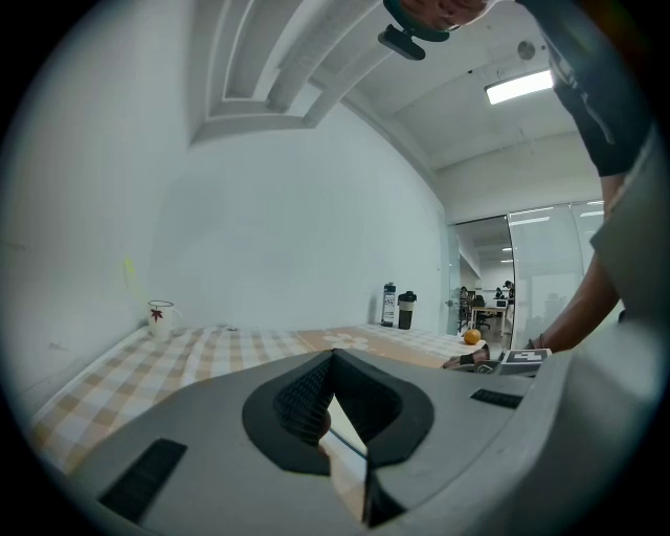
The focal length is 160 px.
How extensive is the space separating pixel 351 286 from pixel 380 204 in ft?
2.14

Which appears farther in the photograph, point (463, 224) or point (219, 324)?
point (463, 224)

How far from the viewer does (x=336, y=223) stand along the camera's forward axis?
0.82m

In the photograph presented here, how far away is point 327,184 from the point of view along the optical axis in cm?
79.9

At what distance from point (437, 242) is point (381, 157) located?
1262 millimetres

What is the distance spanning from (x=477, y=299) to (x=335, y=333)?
177.78 inches

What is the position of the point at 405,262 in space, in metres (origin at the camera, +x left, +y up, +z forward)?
(-0.577, 0.046, 1.233)

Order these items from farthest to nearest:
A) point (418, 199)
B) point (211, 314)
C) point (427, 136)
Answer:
point (427, 136), point (418, 199), point (211, 314)

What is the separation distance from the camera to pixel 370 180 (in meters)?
1.03

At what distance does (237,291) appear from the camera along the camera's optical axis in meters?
0.52

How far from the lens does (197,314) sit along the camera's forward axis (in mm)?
431

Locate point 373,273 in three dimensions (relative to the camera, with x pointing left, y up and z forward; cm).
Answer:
(-23.7, -3.7, 97.4)

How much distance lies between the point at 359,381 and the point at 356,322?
32.84 inches

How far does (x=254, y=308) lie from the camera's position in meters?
0.56

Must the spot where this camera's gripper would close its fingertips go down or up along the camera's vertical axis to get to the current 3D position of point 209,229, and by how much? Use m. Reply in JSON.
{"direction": "up", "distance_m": 0.191}

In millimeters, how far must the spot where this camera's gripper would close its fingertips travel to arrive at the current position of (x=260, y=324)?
570

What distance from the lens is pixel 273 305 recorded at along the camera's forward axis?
0.60m

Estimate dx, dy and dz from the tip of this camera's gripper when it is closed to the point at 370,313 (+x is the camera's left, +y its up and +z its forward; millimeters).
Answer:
(-205, -229, 827)

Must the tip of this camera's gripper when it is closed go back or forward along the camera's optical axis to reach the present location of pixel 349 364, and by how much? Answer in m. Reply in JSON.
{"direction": "back", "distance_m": 0.024}

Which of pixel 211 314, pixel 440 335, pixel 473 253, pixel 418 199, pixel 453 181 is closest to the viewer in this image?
pixel 211 314

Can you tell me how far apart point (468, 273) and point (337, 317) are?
3.99 metres

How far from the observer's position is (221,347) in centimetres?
35.4

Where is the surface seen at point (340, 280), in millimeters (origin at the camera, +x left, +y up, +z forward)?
(-27, -64, 813)

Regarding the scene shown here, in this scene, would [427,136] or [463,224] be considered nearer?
[427,136]

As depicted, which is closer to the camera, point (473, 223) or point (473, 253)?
point (473, 223)

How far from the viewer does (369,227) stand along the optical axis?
3.209ft

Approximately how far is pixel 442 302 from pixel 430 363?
182.3 cm
